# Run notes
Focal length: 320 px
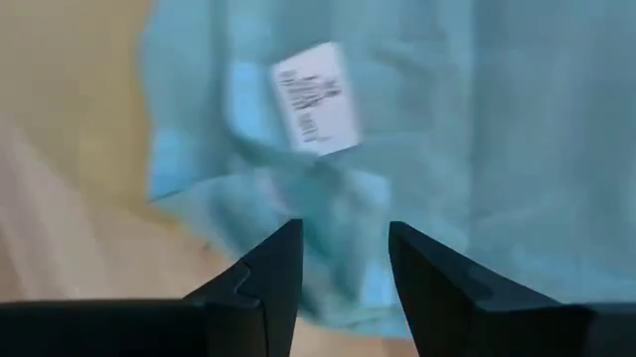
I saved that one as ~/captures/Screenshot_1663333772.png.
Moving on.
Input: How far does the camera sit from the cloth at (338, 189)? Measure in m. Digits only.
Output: 0.160
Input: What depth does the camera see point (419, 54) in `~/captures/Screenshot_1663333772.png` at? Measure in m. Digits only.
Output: 0.149
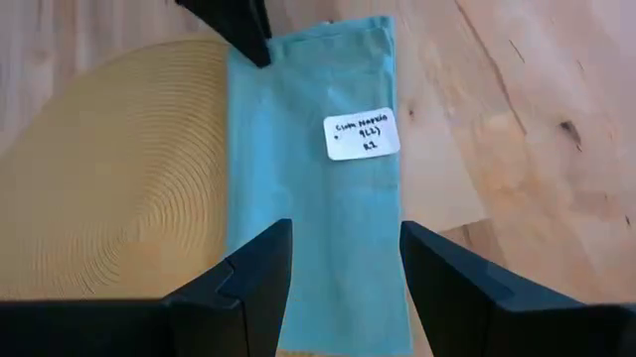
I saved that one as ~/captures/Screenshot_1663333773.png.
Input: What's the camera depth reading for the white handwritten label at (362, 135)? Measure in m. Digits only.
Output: 0.236
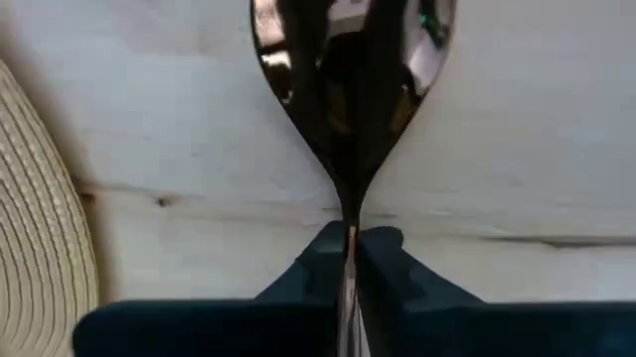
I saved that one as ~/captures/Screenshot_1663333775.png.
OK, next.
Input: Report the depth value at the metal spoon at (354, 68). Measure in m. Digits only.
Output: 0.078
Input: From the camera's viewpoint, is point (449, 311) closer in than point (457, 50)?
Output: Yes.
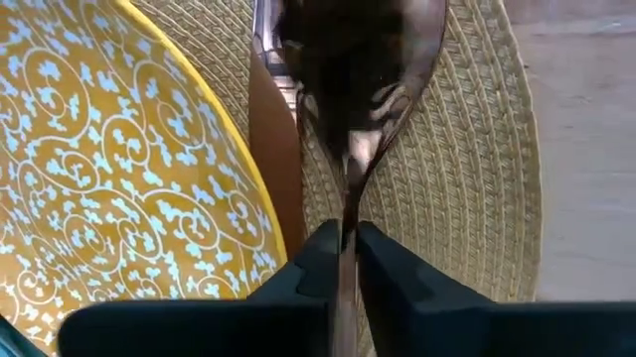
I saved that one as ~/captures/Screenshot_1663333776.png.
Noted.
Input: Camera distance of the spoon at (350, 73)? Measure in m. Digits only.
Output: 0.090
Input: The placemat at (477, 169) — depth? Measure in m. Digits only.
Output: 0.094
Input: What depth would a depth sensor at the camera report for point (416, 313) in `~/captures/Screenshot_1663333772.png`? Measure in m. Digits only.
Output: 0.084
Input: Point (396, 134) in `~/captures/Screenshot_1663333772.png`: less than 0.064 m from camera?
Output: No.
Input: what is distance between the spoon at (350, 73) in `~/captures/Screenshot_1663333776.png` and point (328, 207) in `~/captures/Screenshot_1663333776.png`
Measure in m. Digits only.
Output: 0.044
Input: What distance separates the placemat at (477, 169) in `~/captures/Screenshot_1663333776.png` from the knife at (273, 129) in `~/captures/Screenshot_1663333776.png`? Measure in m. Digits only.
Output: 0.063
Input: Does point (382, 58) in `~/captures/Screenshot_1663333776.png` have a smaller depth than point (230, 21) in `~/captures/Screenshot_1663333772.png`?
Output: Yes.
